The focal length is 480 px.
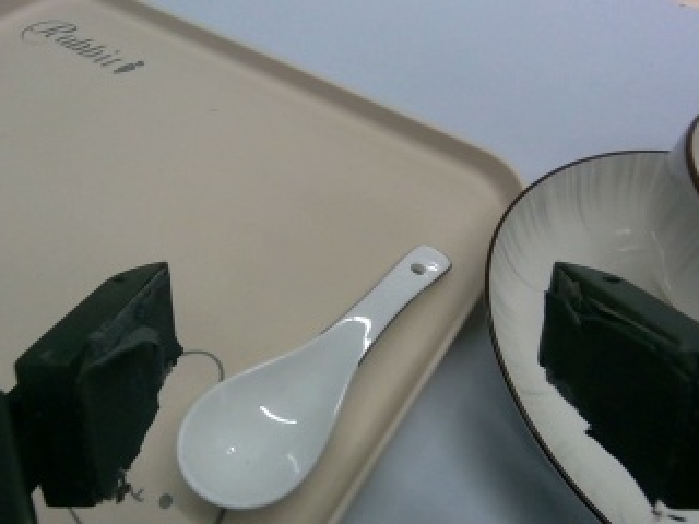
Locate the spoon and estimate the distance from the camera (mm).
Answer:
[293,402], 166 mm

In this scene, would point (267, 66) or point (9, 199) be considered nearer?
point (9, 199)

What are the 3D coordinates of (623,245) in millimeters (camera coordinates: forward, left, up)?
(219, -122, 7)

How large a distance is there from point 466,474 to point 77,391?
0.145 metres

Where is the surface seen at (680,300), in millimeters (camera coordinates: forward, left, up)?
(169, -113, -13)

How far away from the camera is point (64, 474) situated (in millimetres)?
64

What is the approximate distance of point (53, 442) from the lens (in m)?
0.063

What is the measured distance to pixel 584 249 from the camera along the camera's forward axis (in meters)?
0.215

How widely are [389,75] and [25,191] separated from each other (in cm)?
21.8

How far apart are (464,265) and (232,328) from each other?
0.345ft

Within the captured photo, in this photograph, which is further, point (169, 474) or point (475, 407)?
point (475, 407)

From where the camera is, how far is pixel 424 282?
19.8 centimetres

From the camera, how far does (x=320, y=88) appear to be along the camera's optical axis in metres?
0.276

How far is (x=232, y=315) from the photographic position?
198 mm

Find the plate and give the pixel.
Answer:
[564,252]

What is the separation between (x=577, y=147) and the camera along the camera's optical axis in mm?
269

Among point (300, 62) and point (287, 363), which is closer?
point (287, 363)

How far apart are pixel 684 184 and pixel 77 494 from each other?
0.180 m

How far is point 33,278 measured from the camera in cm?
20.3
